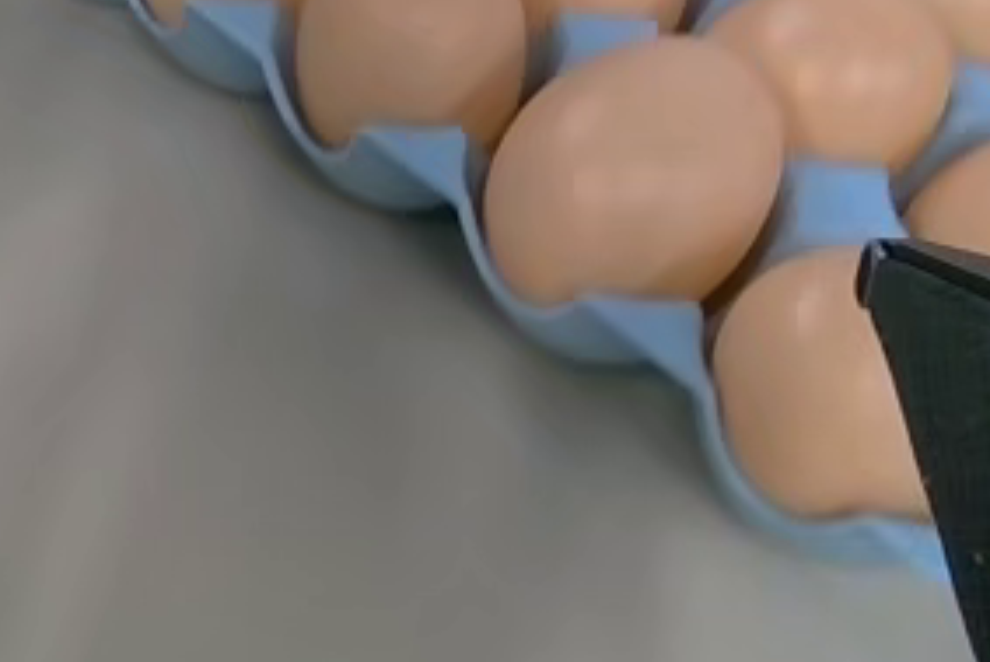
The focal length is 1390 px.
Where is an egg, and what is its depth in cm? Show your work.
Location: (634, 173)
Opposite edges: (490, 172), (780, 165)
Span in pixels = sqrt((780 - 490)^2 + (172 - 165)^2) = 290 px
True span ≈ 4.6 cm
Depth = focal length * true span / span in pixels = 1390 * 4.6 / 290 = 22.0 cm
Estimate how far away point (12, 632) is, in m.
0.188
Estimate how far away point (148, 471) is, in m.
0.212
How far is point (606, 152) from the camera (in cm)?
21.6
